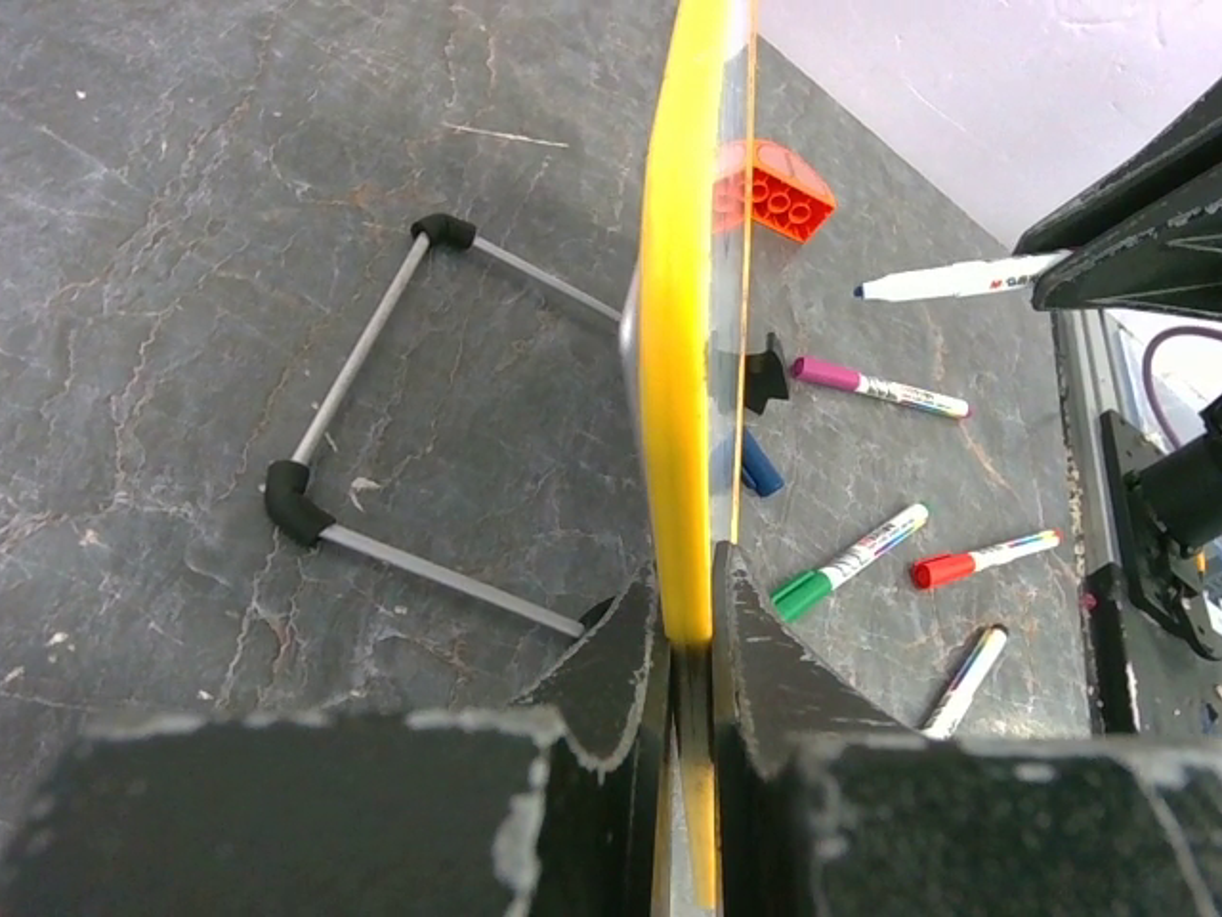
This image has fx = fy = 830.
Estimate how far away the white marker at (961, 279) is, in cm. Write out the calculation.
Physical span ~ 5.7 cm
Edges: (854, 292), (1045, 269)
Apparent span = sqrt((1045 - 854)**2 + (292 - 269)**2) = 192 px
Distance from the camera = focal length * physical span / apparent span = 830 * 5.7 / 192 = 24.6 cm
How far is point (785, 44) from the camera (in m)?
0.71
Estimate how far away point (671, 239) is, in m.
0.08
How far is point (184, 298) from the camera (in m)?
0.25
